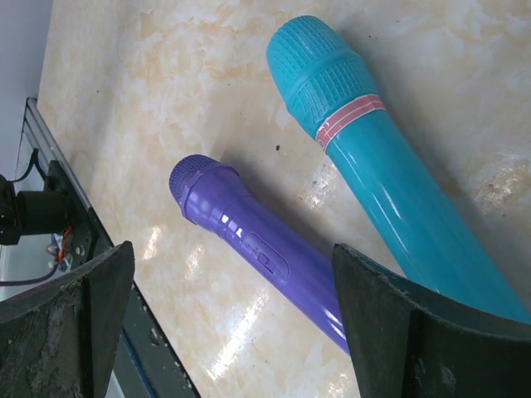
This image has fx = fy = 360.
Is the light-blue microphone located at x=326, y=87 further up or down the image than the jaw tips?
Up.
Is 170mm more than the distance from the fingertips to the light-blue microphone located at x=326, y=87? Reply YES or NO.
YES.
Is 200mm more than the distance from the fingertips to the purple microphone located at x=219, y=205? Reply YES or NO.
YES.
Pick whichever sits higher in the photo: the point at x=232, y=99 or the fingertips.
The point at x=232, y=99.
